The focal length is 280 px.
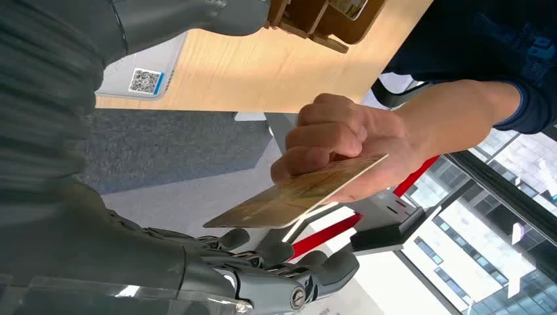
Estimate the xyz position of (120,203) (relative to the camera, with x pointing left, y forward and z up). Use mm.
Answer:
(833, 1488, -225)

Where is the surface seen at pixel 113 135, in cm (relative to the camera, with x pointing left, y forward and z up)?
(69.6, 118.8, 10.9)

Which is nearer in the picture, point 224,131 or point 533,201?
point 224,131

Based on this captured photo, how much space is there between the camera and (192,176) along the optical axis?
5.742ft

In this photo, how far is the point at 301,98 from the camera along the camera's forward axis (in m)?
0.46

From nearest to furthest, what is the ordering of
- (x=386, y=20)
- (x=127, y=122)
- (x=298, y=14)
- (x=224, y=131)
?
(x=298, y=14) < (x=386, y=20) < (x=127, y=122) < (x=224, y=131)

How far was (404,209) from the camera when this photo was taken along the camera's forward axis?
1.17 metres

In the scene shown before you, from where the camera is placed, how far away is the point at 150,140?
52.39 inches

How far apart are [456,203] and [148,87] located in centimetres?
340.2

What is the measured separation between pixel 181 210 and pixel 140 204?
0.34 m

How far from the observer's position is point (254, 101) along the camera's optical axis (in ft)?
1.29

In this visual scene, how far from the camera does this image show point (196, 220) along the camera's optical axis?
6.875 ft

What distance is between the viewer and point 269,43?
0.34 meters

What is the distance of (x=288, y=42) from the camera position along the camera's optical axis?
359 millimetres

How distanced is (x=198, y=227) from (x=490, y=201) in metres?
2.80

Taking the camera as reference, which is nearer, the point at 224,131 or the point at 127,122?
the point at 127,122

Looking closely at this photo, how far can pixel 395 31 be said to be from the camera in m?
0.50

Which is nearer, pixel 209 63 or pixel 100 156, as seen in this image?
pixel 209 63

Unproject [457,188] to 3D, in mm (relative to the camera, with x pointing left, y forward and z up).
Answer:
(-1869, 2921, -286)

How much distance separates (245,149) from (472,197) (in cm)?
244.4

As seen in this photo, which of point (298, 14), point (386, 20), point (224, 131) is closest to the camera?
point (298, 14)

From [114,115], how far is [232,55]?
1014 mm

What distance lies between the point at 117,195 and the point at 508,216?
3.33 m
